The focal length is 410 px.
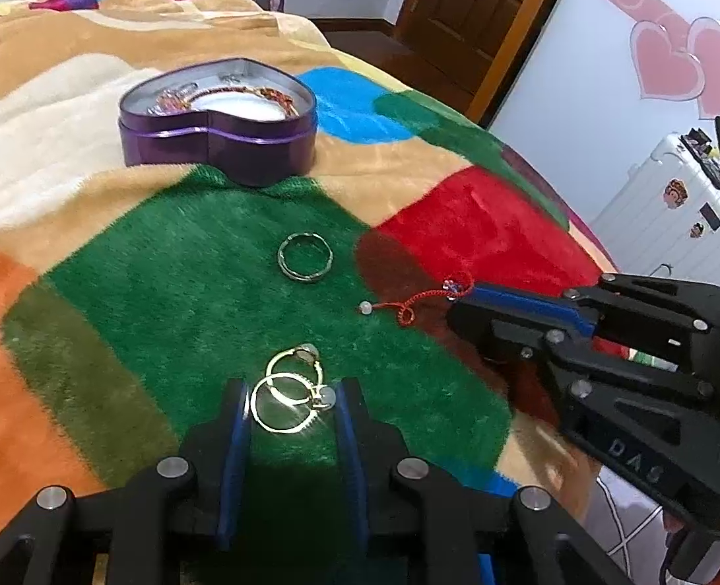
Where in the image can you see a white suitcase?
(670, 195)

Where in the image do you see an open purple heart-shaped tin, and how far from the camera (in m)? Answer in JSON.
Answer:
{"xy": [222, 142], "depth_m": 0.166}

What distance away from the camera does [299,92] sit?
7.75 inches

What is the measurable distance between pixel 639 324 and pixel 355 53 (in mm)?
1864

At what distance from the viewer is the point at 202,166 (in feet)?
0.574

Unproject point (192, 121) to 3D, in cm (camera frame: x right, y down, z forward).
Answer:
(-7.3, -7.8, 16.1)

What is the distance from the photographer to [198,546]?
0.063 meters

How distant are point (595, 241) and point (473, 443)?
0.235m

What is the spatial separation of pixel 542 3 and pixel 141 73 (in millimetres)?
1060

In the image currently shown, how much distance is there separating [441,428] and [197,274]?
0.107m

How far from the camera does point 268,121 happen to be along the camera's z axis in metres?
0.162

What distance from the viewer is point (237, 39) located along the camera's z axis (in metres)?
0.287

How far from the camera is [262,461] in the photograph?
0.366ft

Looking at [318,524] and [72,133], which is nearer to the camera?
[318,524]

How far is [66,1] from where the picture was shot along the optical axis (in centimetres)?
40.7

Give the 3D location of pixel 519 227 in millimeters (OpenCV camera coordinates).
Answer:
(92, -36, 218)

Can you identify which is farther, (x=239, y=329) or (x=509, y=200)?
(x=509, y=200)

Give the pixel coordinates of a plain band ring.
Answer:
[305,259]

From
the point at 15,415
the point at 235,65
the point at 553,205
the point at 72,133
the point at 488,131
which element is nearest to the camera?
the point at 15,415

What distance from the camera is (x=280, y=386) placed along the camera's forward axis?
130 mm
